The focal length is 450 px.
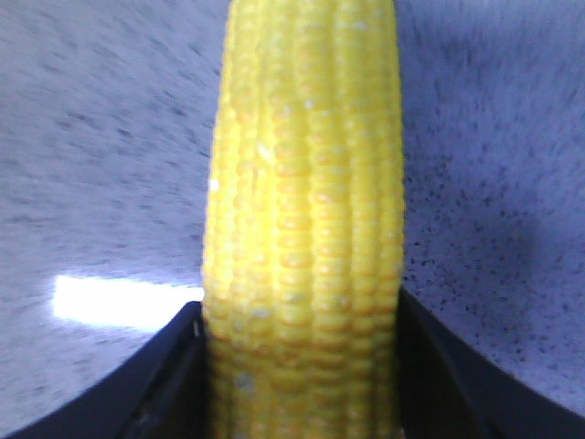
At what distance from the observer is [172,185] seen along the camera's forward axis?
8.10 inches

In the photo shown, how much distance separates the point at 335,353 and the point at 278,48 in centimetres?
6.6

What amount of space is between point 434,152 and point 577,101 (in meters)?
0.07

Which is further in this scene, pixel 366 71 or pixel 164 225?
pixel 164 225

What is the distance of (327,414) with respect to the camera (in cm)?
8.9

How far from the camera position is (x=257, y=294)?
9.4 cm

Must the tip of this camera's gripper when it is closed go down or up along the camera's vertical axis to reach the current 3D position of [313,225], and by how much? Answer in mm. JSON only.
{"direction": "up", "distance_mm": 28}

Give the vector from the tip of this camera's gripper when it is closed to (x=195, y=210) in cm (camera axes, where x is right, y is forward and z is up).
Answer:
(-4.6, 8.9, 3.1)

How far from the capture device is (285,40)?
98 mm

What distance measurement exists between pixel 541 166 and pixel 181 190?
161 millimetres

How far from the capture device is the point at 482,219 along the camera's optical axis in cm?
20.3

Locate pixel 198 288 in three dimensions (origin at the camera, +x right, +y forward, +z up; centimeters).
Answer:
(-4.2, 20.7, -3.7)

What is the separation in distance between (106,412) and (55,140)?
0.559 feet

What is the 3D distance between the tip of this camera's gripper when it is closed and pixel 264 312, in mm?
26

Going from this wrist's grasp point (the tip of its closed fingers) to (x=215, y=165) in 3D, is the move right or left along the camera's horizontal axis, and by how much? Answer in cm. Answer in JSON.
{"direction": "left", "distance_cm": 2.1}

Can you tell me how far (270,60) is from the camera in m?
0.10

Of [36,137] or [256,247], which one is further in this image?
[36,137]

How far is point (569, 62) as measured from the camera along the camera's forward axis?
0.20 metres

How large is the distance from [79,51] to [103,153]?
0.151 feet

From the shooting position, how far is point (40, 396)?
0.21 meters

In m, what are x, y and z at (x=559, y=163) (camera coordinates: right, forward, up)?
(0.119, 0.201, 0.020)

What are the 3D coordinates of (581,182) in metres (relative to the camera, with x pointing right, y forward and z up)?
(0.129, 0.201, 0.012)

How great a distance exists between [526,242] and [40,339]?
0.741ft

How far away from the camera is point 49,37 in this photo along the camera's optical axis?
204mm

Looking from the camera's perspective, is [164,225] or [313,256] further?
[164,225]
